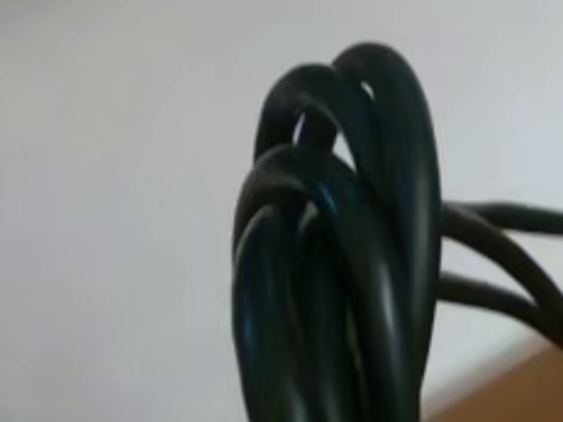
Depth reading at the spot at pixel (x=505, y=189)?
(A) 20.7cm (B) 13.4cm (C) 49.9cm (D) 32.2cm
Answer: C
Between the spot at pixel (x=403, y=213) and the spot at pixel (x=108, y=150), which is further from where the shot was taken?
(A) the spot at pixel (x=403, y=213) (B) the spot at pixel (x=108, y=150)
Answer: B
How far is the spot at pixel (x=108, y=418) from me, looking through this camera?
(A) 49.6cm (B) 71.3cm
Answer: A
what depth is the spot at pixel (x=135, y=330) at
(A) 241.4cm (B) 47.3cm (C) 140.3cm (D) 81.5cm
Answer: B
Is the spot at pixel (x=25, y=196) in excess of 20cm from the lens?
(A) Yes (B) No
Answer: A
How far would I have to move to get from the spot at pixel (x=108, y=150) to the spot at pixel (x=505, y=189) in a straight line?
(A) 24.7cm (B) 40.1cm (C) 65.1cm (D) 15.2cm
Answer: A
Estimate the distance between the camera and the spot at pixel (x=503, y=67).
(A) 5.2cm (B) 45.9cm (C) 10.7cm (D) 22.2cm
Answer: B
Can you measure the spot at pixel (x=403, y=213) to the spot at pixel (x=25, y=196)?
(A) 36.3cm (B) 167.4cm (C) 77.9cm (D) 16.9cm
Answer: A
